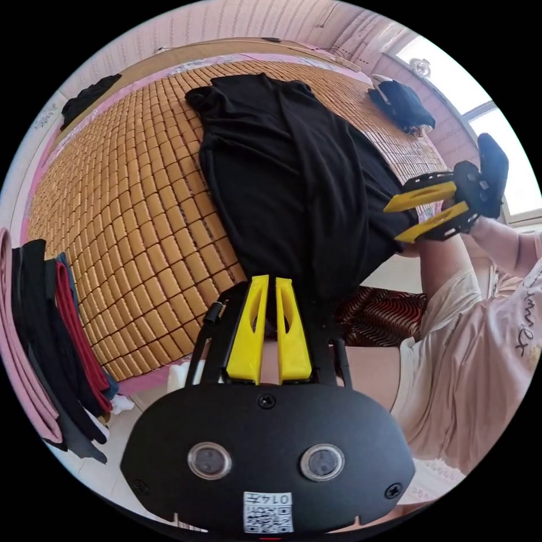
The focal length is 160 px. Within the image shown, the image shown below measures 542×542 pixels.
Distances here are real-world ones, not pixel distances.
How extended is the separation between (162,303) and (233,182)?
218mm

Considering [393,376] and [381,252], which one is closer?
[393,376]

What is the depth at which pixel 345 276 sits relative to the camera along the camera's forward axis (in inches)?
10.70

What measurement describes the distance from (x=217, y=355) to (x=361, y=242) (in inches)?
12.01

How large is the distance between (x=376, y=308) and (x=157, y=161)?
706 millimetres

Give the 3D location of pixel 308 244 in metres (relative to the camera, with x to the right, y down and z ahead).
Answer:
(0.057, -0.051, 0.251)

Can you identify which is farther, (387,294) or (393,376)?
(387,294)

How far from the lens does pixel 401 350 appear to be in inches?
9.94

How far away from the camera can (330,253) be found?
26.0 centimetres

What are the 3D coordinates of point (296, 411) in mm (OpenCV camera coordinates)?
(8, 46, 42)

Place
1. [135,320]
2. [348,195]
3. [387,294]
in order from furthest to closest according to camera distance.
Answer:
[387,294] > [348,195] > [135,320]

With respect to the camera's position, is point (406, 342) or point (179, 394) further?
point (406, 342)

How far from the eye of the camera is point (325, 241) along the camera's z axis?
0.258 metres

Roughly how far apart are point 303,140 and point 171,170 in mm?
257

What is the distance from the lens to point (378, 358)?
246 millimetres

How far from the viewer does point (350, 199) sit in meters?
0.272

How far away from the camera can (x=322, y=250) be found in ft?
0.839

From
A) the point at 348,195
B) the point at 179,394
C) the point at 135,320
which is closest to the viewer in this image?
the point at 179,394

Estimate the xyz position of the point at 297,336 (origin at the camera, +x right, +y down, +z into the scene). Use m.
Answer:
(0.012, 0.030, 0.076)

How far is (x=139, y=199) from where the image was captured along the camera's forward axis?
0.196 meters

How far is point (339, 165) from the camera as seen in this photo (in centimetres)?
27.1

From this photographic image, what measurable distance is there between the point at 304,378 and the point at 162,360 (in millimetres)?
258

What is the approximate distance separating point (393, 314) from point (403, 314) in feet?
0.119
